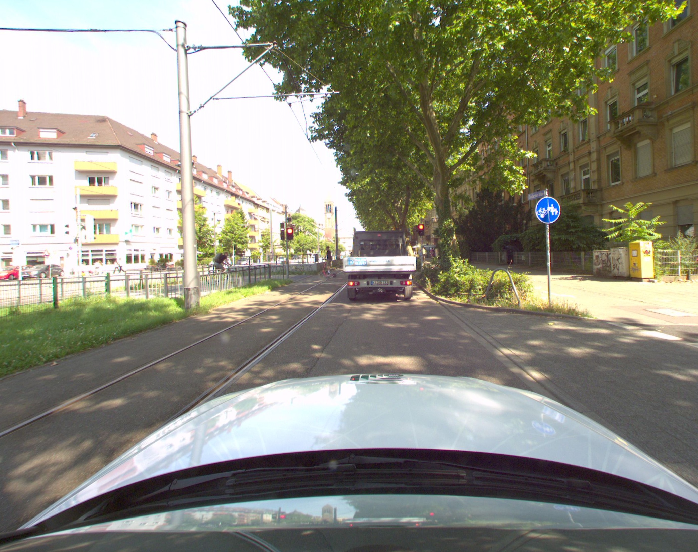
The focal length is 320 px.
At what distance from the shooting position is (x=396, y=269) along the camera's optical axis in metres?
9.22

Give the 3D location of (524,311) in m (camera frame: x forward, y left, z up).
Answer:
(7.01, -3.90, -0.76)

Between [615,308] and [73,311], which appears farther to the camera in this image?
[73,311]

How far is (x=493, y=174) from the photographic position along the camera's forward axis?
13961 millimetres

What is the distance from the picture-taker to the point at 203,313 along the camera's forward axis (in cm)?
898

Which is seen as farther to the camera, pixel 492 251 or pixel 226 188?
pixel 226 188

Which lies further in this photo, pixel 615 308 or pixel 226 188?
pixel 226 188

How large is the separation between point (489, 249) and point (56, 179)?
4974cm

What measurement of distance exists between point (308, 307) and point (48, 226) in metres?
47.0

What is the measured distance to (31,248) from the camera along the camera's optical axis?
40602mm

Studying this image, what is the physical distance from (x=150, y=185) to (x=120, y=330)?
48237 millimetres

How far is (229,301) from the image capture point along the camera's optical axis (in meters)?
10.7

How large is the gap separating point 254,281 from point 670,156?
72.0 feet

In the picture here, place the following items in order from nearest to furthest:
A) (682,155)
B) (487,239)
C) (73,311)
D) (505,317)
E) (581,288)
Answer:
(505,317) < (73,311) < (581,288) < (682,155) < (487,239)

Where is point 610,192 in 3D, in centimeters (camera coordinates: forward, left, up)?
(1944, -1694, 532)

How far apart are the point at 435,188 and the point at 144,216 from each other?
4459cm

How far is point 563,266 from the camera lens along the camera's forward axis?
16.3 meters

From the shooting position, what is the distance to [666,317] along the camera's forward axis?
5.99 meters

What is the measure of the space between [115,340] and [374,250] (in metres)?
7.71

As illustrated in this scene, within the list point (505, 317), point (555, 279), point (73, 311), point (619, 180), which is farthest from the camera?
point (619, 180)

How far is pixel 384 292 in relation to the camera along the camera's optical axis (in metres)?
10.5

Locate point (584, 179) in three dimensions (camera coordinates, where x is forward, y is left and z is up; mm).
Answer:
(21961, -17191, 6936)

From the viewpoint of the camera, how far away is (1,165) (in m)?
39.6
